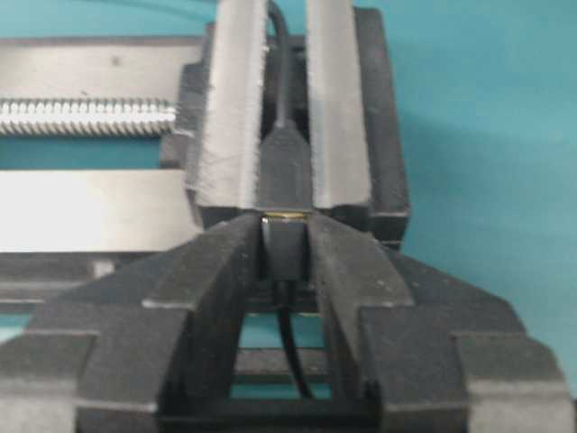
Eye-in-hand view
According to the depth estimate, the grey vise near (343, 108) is 184 mm from the camera.
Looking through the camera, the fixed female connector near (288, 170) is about 179 mm away.
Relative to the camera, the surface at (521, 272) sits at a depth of 215 mm.
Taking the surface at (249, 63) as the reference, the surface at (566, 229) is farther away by 34 mm.
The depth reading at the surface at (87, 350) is 77 mm.
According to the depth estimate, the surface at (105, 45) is 228 mm from the camera.
